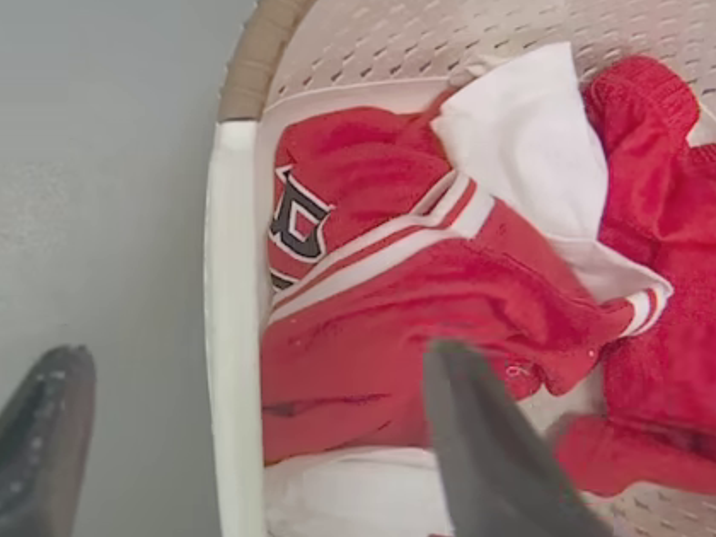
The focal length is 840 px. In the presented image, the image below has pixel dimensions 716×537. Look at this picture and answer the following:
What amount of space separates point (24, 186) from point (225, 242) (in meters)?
0.209

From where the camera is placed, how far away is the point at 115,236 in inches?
15.58

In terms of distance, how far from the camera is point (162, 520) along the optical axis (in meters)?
0.398

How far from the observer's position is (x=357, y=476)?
341 millimetres

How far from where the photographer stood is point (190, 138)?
0.410 meters

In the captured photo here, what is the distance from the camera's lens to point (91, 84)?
40.0cm

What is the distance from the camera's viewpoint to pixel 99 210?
1.298 feet

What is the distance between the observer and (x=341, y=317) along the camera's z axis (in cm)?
36.5

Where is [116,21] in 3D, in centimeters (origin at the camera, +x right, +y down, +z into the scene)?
(-11.8, -12.1, 40.5)

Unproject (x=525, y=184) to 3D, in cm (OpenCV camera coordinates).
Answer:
(7.4, -3.7, 38.1)

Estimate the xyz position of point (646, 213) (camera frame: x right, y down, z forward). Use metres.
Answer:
(0.129, -0.024, 0.386)

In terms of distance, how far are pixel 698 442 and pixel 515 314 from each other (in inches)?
4.51

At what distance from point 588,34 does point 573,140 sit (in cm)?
4.8

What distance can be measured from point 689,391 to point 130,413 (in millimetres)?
258

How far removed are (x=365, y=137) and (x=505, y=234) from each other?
0.271 feet

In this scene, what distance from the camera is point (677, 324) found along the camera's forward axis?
0.379 meters

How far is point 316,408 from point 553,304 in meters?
0.111

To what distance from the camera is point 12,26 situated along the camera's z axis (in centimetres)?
39.2
